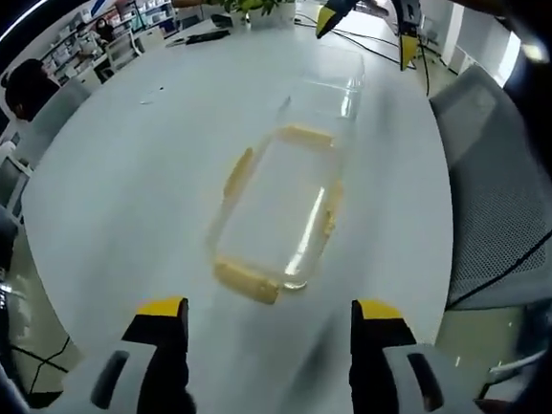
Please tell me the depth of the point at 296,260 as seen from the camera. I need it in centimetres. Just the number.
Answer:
18.1
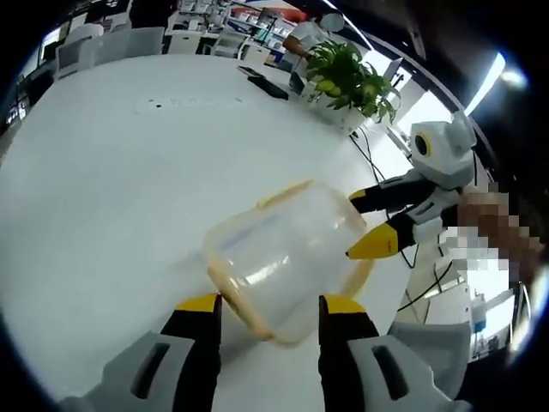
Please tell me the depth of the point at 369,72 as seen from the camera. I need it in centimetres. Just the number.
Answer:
40.1
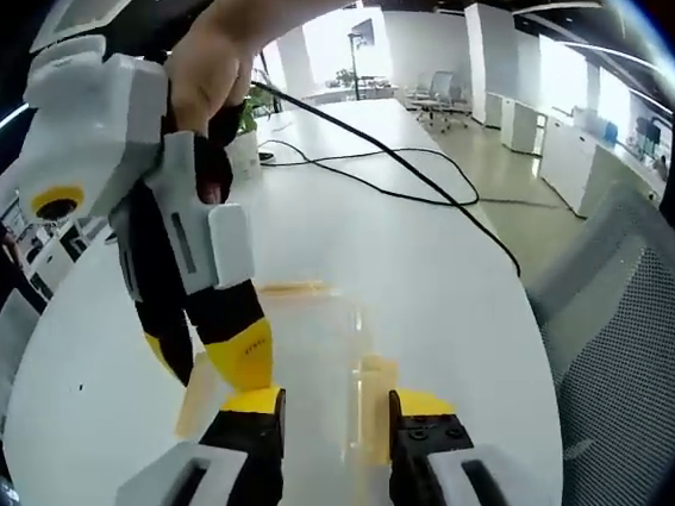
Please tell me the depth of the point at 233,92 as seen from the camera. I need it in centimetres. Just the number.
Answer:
12.0
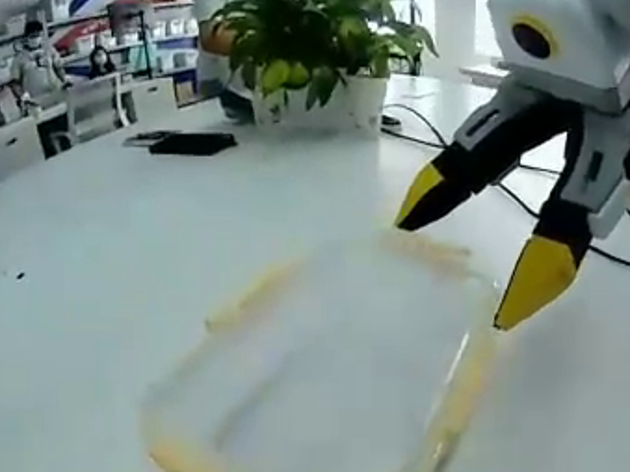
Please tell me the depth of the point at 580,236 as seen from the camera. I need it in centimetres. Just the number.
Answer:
14.6
